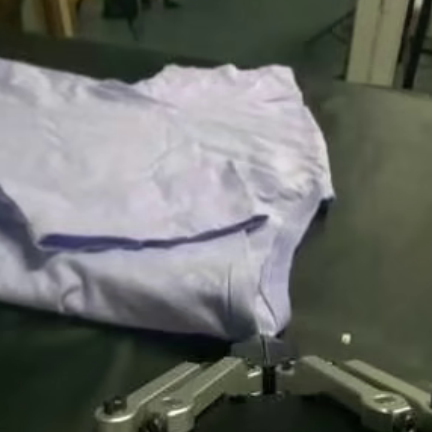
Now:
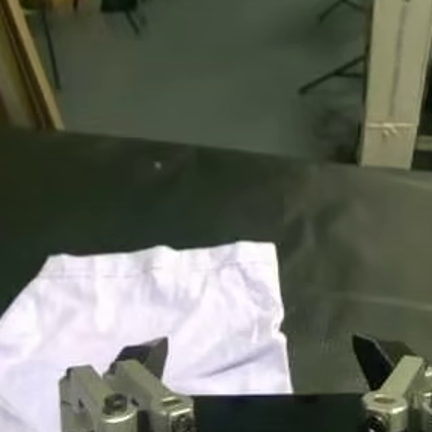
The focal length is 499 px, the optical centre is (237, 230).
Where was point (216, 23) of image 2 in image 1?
[210, 38]
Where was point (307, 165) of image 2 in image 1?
[304, 76]
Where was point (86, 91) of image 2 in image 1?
hidden
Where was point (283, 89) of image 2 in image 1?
hidden
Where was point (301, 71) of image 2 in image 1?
hidden
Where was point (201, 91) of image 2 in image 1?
hidden
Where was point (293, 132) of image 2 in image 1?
hidden
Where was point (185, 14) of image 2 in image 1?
[181, 27]
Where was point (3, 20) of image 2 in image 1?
out of view
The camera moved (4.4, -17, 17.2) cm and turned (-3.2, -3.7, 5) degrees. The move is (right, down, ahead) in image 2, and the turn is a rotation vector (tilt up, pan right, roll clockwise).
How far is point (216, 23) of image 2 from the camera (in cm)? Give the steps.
Same point in image 1: (210, 38)
Lens distortion: small
With the camera's turn undone = (210, 38) rotated by (3.2, 3.7, -5) degrees = (224, 8)
Shift in y = 8 - 23 = -15 px
Pixels from centre = 8 - 230 = -222 px
Depth = (focal length * move down - pixels from centre * move ahead) / shift = (499 * (-17) - (-222) * 17.2) / (-15) = (-8483 - (-3818.4)) / (-15) = -4664.6 / (-15) = 311.0 cm
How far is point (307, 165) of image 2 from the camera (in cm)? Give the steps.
Same point in image 1: (304, 76)
Lens distortion: small
With the camera's turn undone = (304, 76) rotated by (3.2, 3.7, -5) degrees = (323, 36)
Shift in y = 36 - 165 = -129 px
Pixels from centre = 36 - 230 = -194 px
Depth = (focal length * move down - pixels from centre * move ahead) / shift = (499 * (-17) - (-194) * 17.2) / (-129) = (-8483 - (-3336.8)) / (-129) = -5146.2 / (-129) = 39.9 cm
